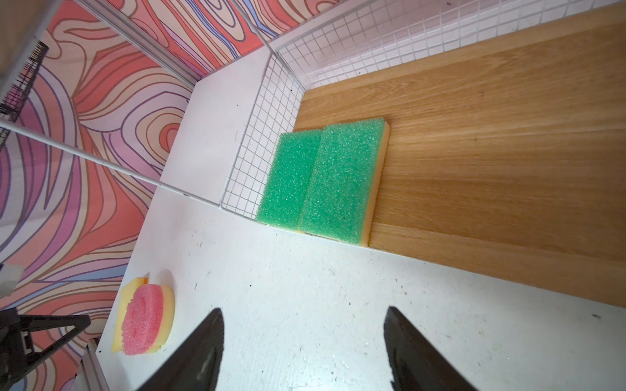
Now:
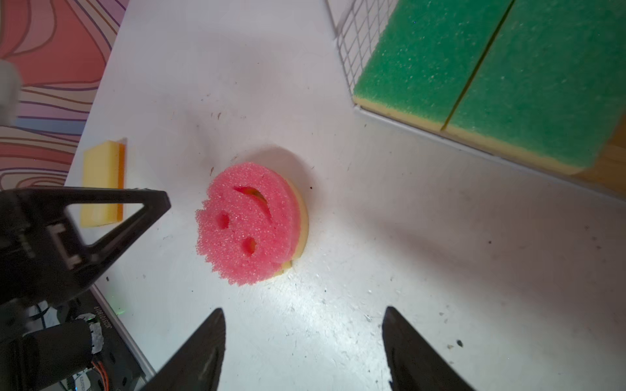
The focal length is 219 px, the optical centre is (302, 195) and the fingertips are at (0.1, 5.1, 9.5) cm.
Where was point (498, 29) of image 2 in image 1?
[310, 174]
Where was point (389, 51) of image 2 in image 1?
[268, 194]
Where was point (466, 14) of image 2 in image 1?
[297, 169]
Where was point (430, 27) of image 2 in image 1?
[284, 178]
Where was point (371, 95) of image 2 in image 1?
[264, 220]
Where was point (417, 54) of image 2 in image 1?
[280, 194]
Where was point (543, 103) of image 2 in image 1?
[333, 210]
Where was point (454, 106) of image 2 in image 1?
[297, 219]
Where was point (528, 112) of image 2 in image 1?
[327, 217]
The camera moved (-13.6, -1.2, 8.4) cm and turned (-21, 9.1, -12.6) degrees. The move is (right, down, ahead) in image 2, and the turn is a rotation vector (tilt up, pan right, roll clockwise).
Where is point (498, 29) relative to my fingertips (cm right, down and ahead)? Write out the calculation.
In image 1: (310, 174)
Lens distortion: small
Without the rotation = (310, 174) rotated by (21, -9.1, 12.6) degrees = (288, 85)
Disparity in x = 288 - 498 = -210 px
Pixels from centre = 288 - 302 = -14 px
Depth = (focal length * move right - pixels from centre * move ahead) / disparity = (219 * (-13.6) - (-14) * 8.4) / (-210) = (-2978.4 - (-117.6)) / (-210) = -2860.8 / (-210) = 13.6 cm
Right of the camera ~ 12.2 cm
Down from the camera ~ -9.6 cm
From the fingertips = (right, down, depth) - fingertips = (12.2, -9.6, 13.6) - (0.1, 5.1, 9.5) = (12.1, -14.7, 4.1) cm
Between the fingers? no
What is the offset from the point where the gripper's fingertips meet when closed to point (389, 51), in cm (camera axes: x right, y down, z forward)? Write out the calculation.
In image 1: (268, 194)
Lens distortion: small
Without the rotation = (268, 194) rotated by (21, -9.1, 12.6) degrees = (237, 96)
Disparity in x = 237 - 389 = -152 px
Pixels from centre = 237 - 302 = -65 px
Depth = (focal length * move right - pixels from centre * move ahead) / disparity = (219 * (-13.6) - (-65) * 8.4) / (-152) = (-2978.4 - (-546)) / (-152) = -2432.4 / (-152) = 16.0 cm
Right of the camera ~ 6.4 cm
Down from the camera ~ -9.8 cm
From the fingertips = (right, down, depth) - fingertips = (6.4, -9.8, 16.0) - (0.1, 5.1, 9.5) = (6.3, -14.9, 6.5) cm
Between the fingers? no
